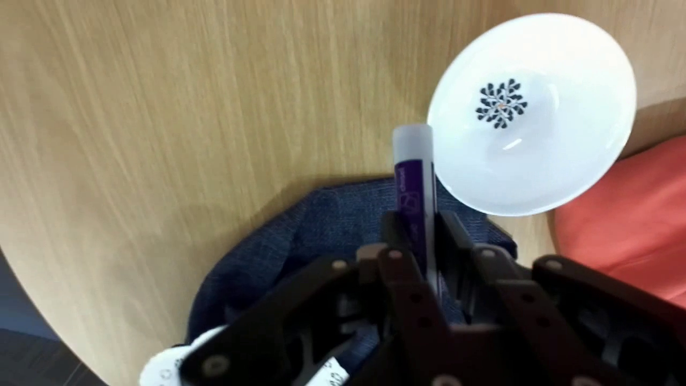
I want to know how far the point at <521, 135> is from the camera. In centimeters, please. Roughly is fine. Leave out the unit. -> 34
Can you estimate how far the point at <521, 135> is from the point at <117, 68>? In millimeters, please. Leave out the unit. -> 343
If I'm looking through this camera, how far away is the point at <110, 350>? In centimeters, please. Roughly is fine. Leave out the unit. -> 47
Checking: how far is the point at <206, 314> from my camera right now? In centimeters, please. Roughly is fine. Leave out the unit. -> 39
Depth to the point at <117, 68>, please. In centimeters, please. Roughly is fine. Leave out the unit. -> 32
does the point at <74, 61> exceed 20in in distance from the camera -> No
